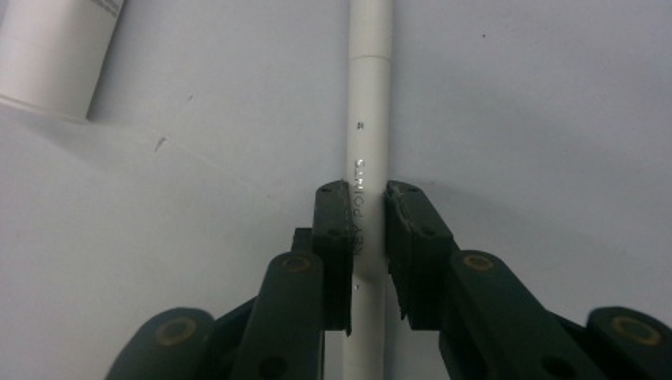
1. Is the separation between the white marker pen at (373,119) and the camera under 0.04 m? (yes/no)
No
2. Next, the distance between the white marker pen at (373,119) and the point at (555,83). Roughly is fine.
0.06 m
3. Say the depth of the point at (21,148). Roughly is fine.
0.12 m
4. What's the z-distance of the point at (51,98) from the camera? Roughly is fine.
0.10 m
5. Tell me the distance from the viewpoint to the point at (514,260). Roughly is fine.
0.11 m
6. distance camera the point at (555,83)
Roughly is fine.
0.10 m
